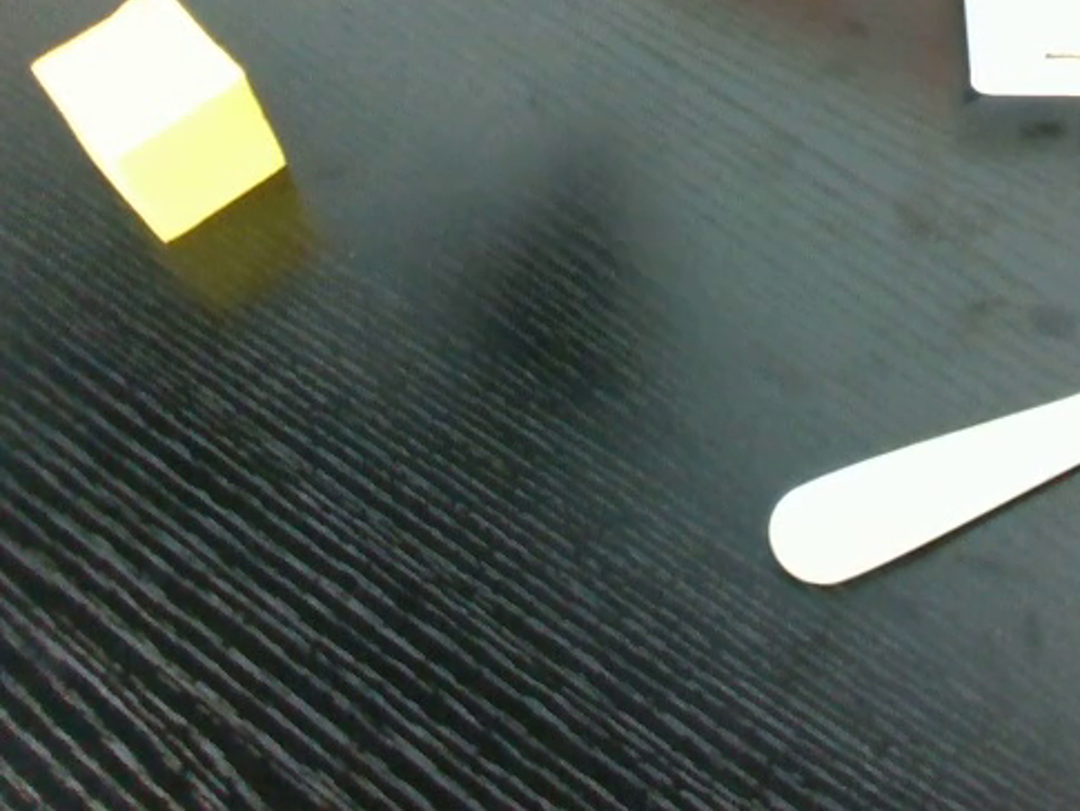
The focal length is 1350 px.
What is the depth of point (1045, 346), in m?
0.321
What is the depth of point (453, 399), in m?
0.312
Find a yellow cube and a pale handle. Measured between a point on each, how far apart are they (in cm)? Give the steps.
Yellow cube: at (156, 99), depth ~ 31.0 cm
Pale handle: at (862, 515), depth ~ 29.5 cm
Offset across the image ~ 18.4 cm
Depth offset = 31.0 - 29.5 = 1.5 cm
Distance = sqrt(offset across the image**2 + depth offset**2) = sqrt(18.4**2 + 1.5**2) = 18.5 cm
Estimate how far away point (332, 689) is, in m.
0.280
